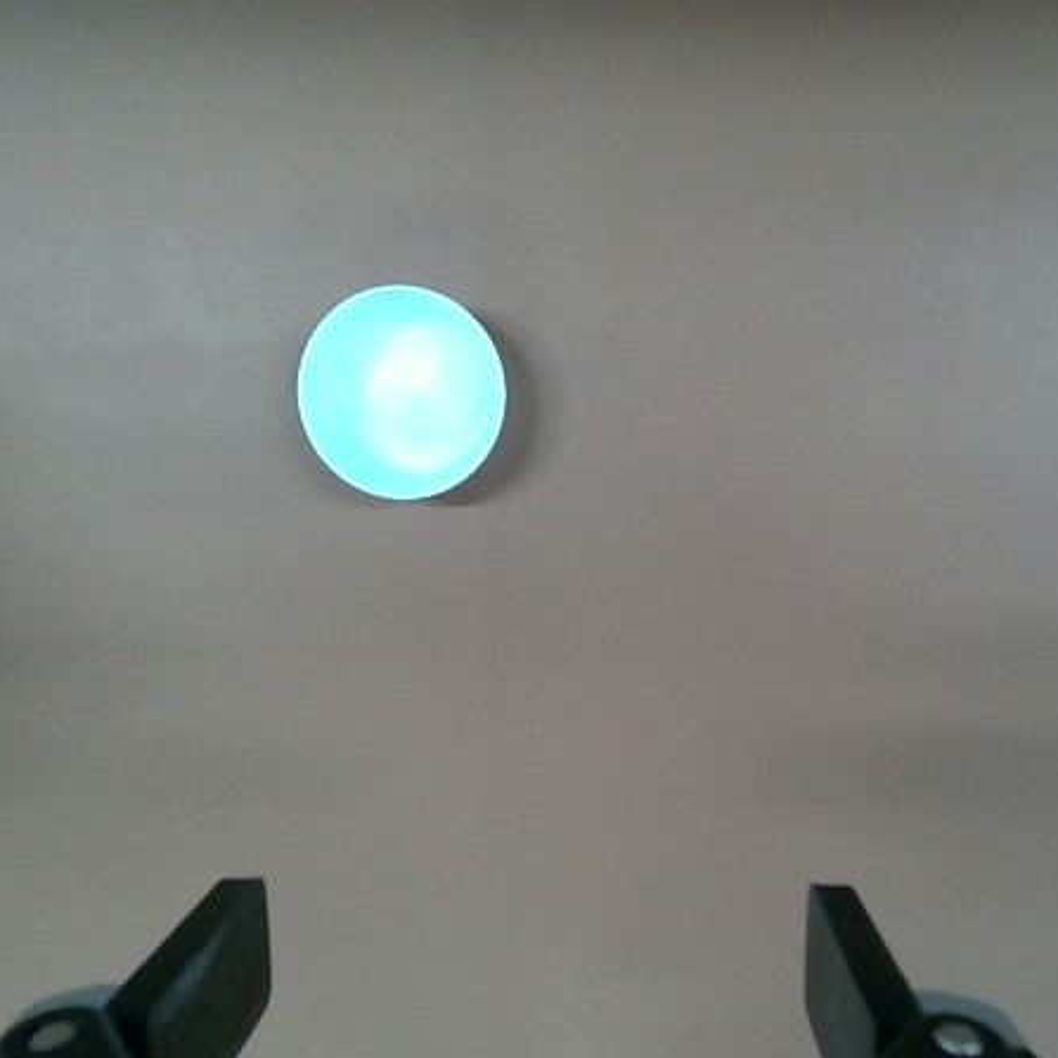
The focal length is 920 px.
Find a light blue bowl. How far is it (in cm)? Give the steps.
Position in the image: (398, 379)
Opposite edges: (402, 287), (402, 498)
Apparent span = 498 − 287 = 211 px
Actual span ≈ 12.0 cm
Depth = focal length × actual span ÷ apparent span = 920 × 12.0 ÷ 211 = 52.3 cm
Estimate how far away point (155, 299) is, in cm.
55.9
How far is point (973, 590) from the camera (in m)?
0.565
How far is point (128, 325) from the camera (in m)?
0.562
